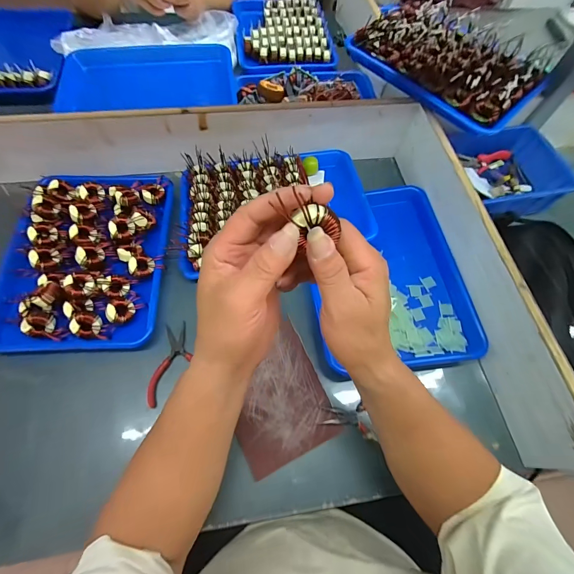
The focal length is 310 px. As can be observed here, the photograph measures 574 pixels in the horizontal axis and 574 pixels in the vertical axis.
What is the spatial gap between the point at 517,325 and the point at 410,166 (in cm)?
37.5

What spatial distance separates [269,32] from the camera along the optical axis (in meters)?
0.828

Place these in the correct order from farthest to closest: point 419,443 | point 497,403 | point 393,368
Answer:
point 497,403, point 419,443, point 393,368

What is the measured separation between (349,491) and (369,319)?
1.103 ft

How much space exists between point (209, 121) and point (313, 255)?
45.3 cm

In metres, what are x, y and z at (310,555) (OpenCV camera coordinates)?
(0.028, 0.312, 0.363)

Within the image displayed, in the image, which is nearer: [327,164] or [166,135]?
[166,135]

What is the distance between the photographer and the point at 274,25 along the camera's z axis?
0.842 m

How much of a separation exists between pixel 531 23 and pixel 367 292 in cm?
142.5

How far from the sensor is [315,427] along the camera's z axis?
442 millimetres

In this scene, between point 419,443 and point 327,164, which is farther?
point 327,164

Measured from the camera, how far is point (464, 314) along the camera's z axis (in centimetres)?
50.1

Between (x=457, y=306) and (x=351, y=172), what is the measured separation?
0.304 meters

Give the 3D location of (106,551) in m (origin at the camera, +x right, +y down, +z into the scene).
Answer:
(-0.153, 0.224, 0.264)

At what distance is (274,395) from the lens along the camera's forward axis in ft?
1.495

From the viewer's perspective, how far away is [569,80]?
1.878 ft

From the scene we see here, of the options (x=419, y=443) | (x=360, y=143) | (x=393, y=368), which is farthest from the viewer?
(x=360, y=143)

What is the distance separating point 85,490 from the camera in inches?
16.89

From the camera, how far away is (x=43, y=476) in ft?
1.319

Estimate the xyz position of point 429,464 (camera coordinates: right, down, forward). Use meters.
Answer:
(0.144, 0.179, 0.314)

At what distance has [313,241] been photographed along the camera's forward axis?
0.223 metres

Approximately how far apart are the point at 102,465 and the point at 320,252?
0.472 meters

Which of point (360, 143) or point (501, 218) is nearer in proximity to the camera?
point (501, 218)
